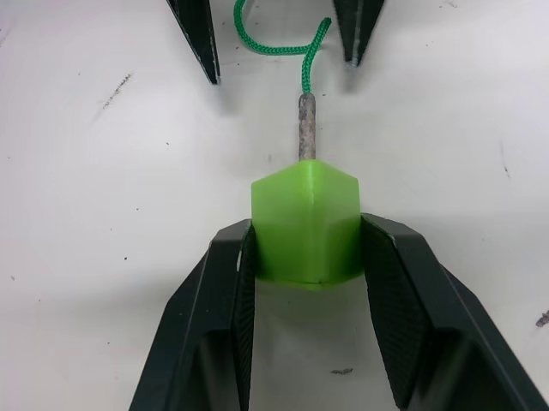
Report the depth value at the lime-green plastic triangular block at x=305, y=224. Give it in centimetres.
7.8 centimetres
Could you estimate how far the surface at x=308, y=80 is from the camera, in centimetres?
11.3 centimetres
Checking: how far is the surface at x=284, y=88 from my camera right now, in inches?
4.5 inches
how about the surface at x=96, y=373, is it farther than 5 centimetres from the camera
Yes
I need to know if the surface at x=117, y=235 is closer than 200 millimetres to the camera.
Yes
